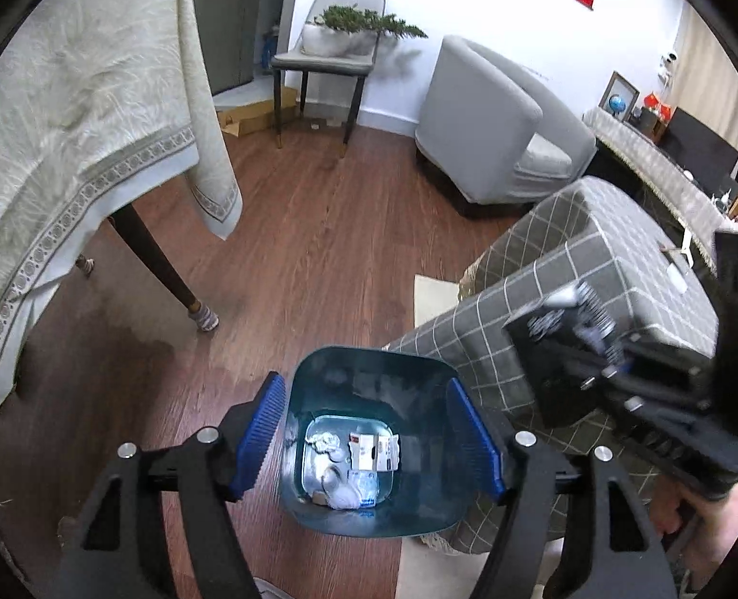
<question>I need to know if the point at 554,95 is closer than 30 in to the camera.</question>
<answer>no</answer>
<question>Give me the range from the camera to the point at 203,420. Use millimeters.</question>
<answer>505 mm</answer>
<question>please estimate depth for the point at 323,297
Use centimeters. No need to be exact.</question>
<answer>74 cm</answer>
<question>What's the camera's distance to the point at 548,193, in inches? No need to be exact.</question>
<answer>43 in</answer>
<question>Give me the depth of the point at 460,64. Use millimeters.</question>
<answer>761 mm</answer>
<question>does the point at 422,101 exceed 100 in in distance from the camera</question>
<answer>no</answer>
